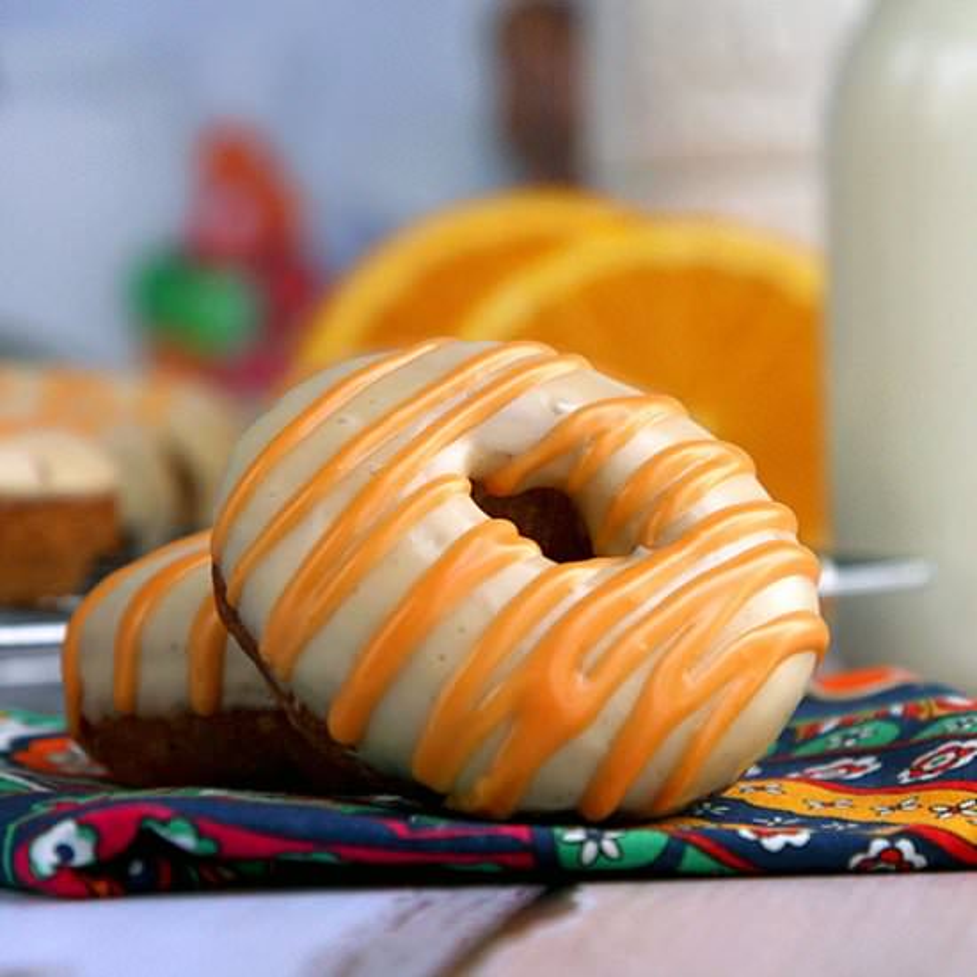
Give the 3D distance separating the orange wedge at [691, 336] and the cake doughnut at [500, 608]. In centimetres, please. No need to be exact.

23

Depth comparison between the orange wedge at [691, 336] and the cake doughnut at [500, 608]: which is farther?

orange wedge

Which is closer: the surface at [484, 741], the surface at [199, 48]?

surface at [484, 741]

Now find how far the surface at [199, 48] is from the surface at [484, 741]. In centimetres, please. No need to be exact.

49

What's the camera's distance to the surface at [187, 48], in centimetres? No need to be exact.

78

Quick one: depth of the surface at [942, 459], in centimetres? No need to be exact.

44

